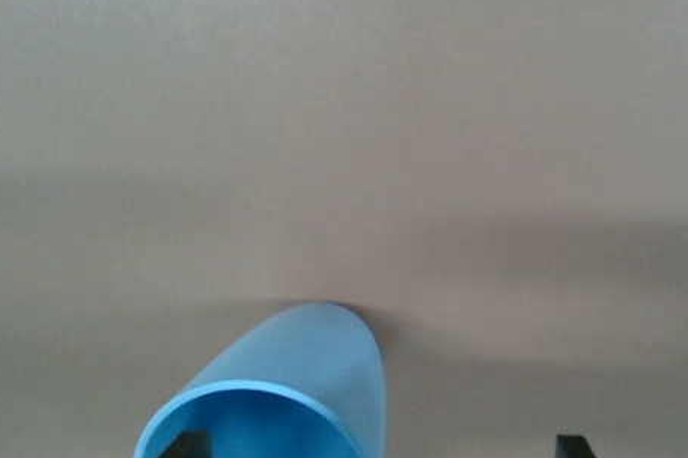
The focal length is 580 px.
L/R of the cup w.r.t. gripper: left
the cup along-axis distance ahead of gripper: 9.2cm
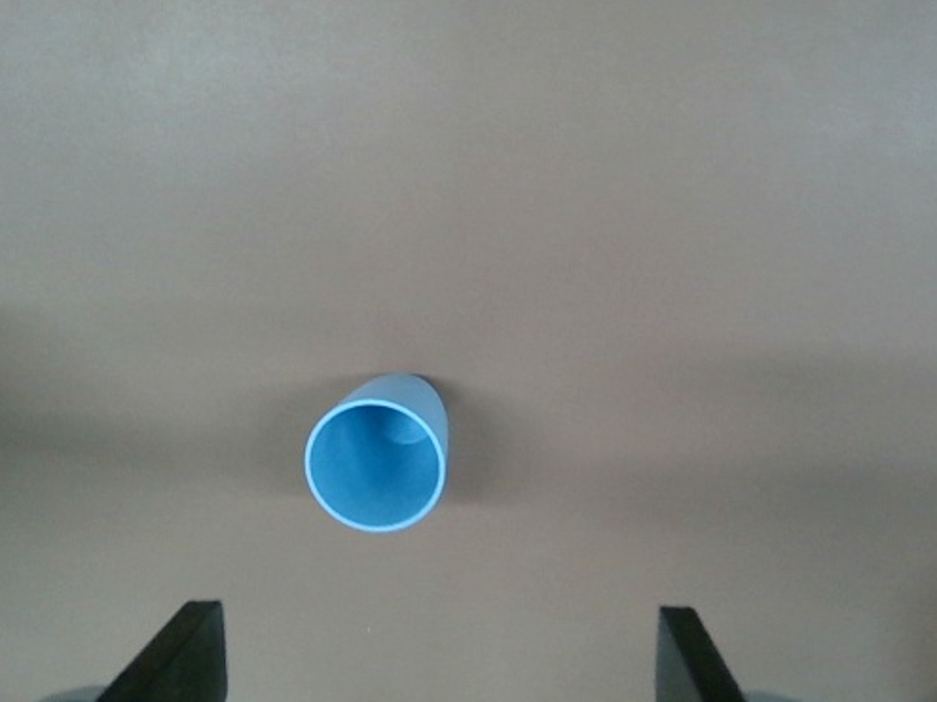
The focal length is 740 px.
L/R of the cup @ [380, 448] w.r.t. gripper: left
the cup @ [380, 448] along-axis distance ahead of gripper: 32.9cm
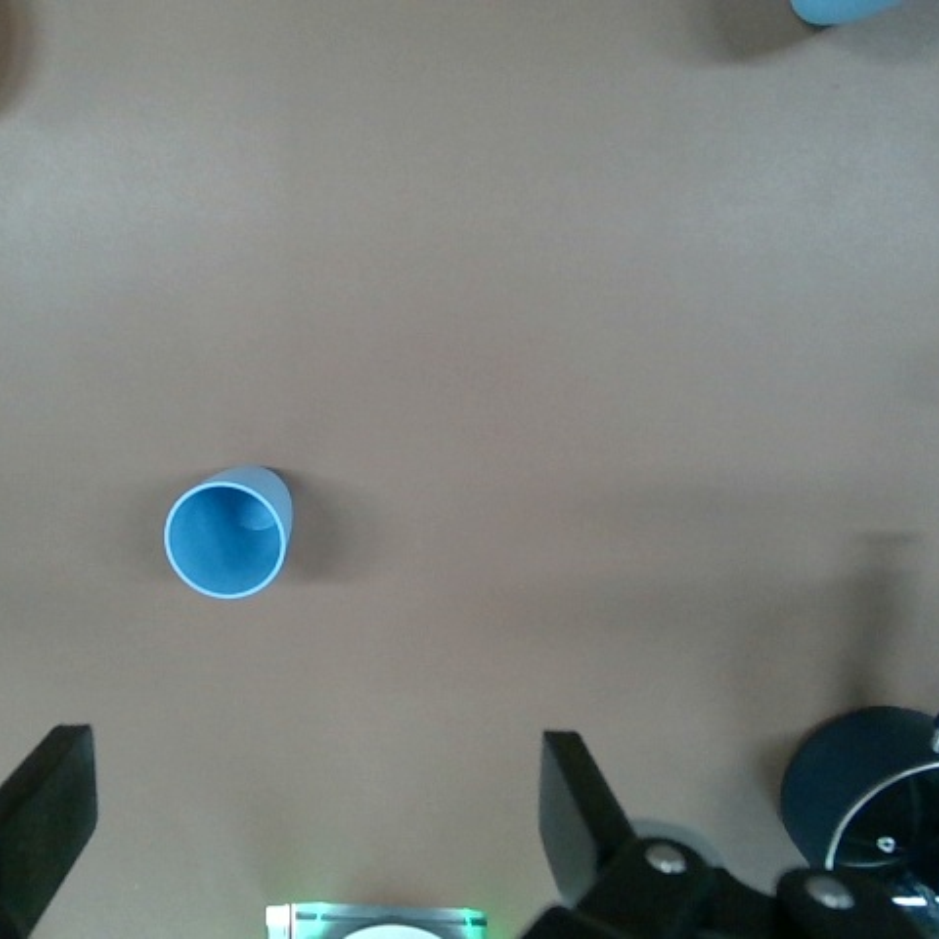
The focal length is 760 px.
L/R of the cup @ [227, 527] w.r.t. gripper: left
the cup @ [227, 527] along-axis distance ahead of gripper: 40.8cm
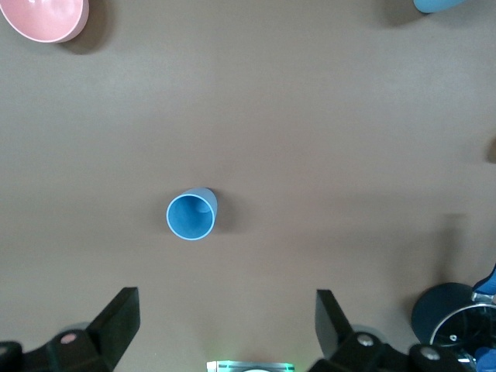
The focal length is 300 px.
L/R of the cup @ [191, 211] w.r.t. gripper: left
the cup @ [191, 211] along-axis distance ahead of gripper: 40.8cm
